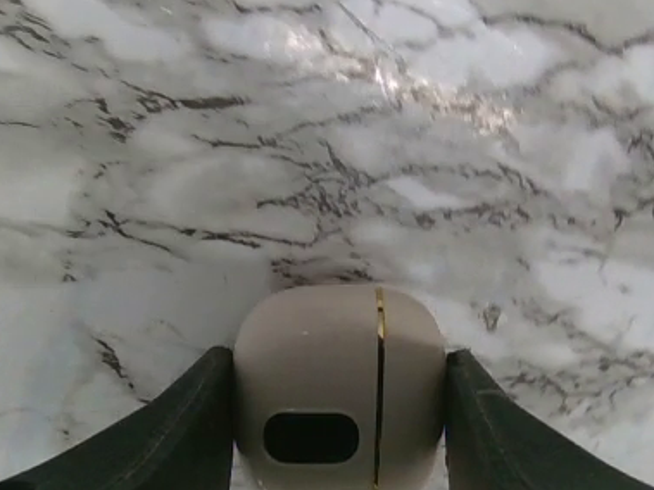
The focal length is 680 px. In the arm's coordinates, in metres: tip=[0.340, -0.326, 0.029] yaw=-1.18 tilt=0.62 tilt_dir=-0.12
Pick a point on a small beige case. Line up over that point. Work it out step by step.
Small beige case: pixel (339, 363)
Where the gripper would land: (343, 365)
Error right in the picture ≈ -0.006 m
Error up in the picture ≈ 0.009 m
Picture right, in the arm's axes = (cos(yaw), sin(yaw)) = (cos(-1.18), sin(-1.18)) = (0.381, -0.925)
Picture up, in the arm's axes = (-sin(yaw), cos(yaw)) = (0.925, 0.381)
Move = error right × picture right + error up × picture up = -0.006 × (0.381, -0.925) + 0.009 × (0.925, 0.381) = (0.006, 0.009) m
Goal = tip + move = (0.340, -0.326) + (0.006, 0.009) = (0.346, -0.317) m
Length of the move = √(0.006² + 0.009²) = 0.011 m
Lined up before the move (within 0.02 m)? 0.011 < 0.02, so yes
